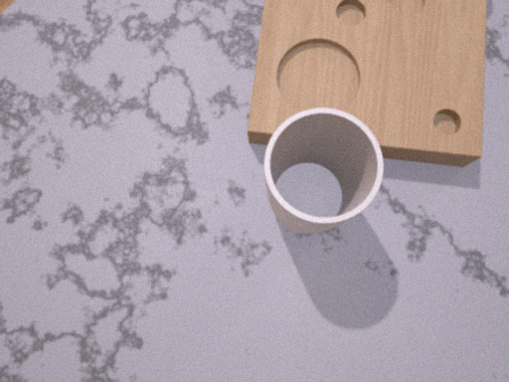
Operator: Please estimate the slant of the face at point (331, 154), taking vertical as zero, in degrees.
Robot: About 3 deg.
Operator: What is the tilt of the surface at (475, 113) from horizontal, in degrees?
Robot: About 0 deg.
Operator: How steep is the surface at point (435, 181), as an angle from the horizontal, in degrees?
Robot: About 0 deg.
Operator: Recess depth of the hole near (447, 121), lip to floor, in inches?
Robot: About 0.3 inches.
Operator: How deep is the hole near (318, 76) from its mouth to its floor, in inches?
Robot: About 0.2 inches.
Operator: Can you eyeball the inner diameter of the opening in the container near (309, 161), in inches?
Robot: About 1.9 inches.
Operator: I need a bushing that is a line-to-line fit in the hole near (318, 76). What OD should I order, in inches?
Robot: About 2.0 inches.
